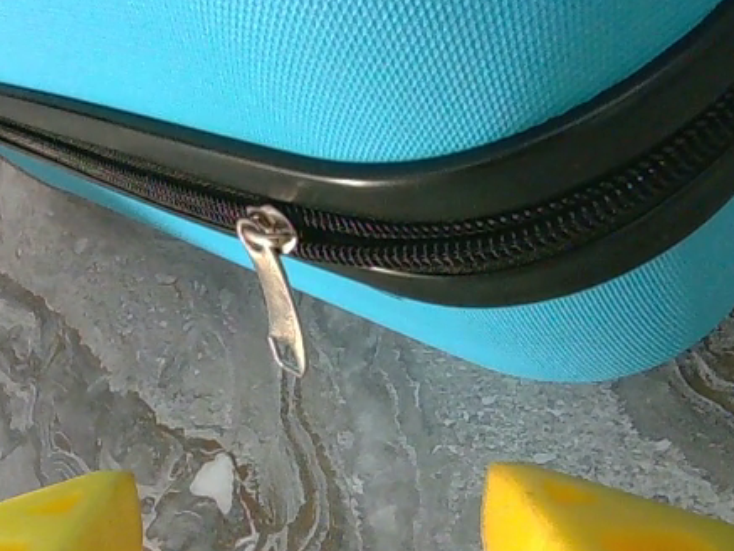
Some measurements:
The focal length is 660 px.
### Could you estimate how far the point at (640, 259) is from the camera? No need to be exact. Use a full sentence.
In camera coordinates, the point at (640, 259) has a depth of 12 cm.

### between the point at (449, 377) and the point at (534, 543) which is further from camera
Use a full sentence.
Between the point at (449, 377) and the point at (534, 543), the object deeper in the scene is the point at (449, 377).

### Okay, how far behind the point at (556, 118) does the point at (731, 516) sit? No need to be exact. Use a full sentence.
The depth gap between the point at (556, 118) and the farther point at (731, 516) is 7 cm.

